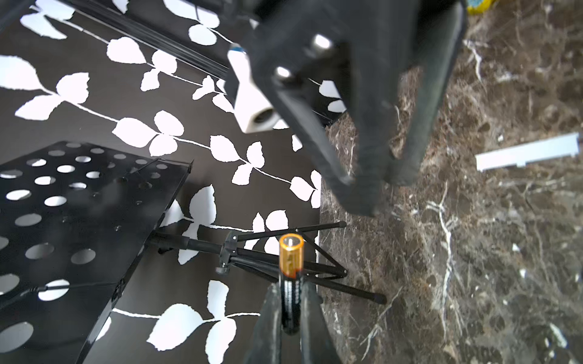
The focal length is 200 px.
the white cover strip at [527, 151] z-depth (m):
0.28
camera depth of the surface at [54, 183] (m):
0.33
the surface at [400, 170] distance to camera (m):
0.11
